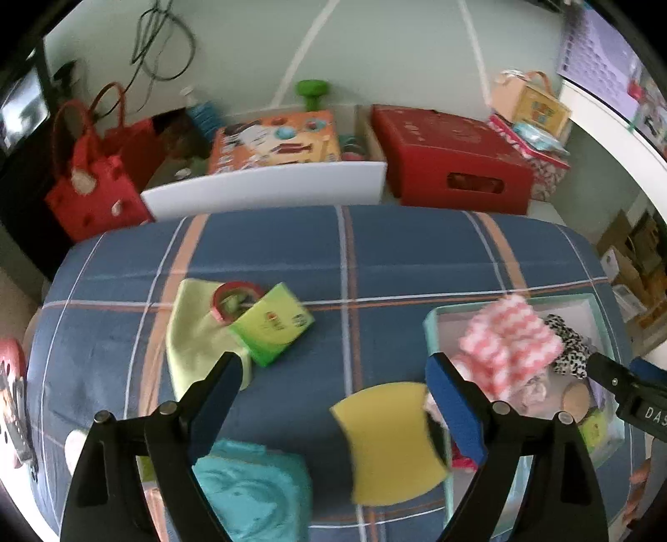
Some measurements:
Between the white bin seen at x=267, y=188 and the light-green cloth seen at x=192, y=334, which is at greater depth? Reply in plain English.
Probably the white bin.
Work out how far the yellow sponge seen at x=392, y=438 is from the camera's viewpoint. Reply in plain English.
It's roughly 15.0cm from the lens.
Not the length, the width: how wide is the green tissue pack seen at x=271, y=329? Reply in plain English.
About 6.2cm, judging by the image.
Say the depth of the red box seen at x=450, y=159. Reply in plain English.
I'd say 38.5cm.
